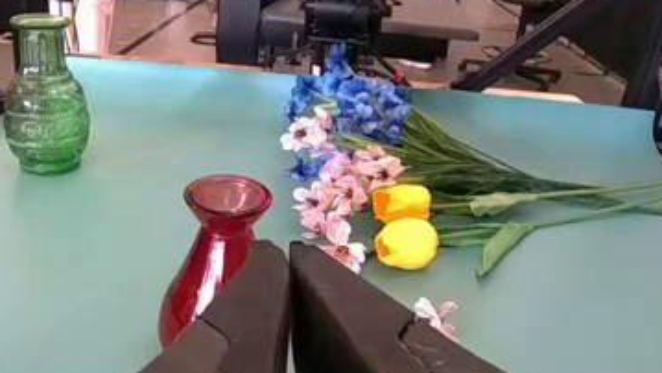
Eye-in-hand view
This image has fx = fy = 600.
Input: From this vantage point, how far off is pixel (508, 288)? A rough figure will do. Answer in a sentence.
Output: The camera sees pixel (508, 288) at a depth of 43 centimetres.
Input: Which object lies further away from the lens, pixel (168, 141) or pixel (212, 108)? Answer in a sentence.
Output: Between pixel (168, 141) and pixel (212, 108), the one lying at greater depth is pixel (212, 108).
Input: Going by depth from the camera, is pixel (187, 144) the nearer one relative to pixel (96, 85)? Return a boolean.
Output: true
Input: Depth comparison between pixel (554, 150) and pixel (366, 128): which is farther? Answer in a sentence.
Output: Ranking pixel (554, 150) and pixel (366, 128) by depth, the farther comes out as pixel (554, 150).
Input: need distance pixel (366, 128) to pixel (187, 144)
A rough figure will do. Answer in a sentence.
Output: Pixel (187, 144) lies at a distance from pixel (366, 128) of about 19 centimetres.
